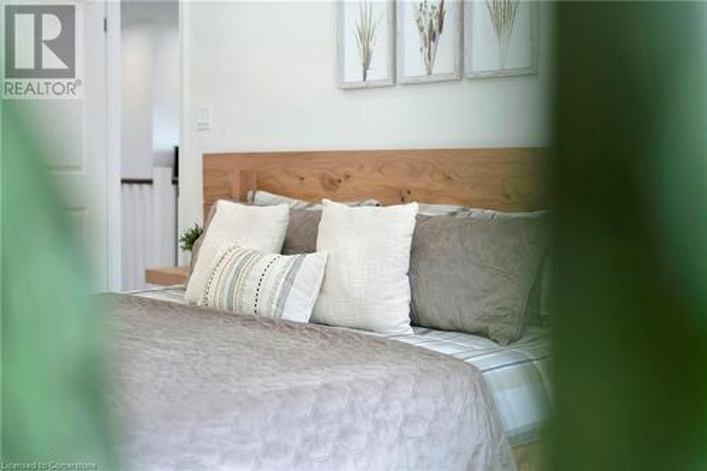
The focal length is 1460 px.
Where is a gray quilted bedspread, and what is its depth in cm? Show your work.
Position in the image: (289, 398)
Edges: (116, 372), (501, 426)
Size in the image = √((501 − 116)² + (426 − 372)²) = 389 px
Actual size ≈ 121.3 cm
Depth = focal length × actual size ÷ size in the image = 1460 × 121.3 ÷ 389 = 455.3 cm
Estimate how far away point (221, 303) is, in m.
5.86
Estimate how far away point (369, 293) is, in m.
5.58
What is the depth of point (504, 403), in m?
4.87
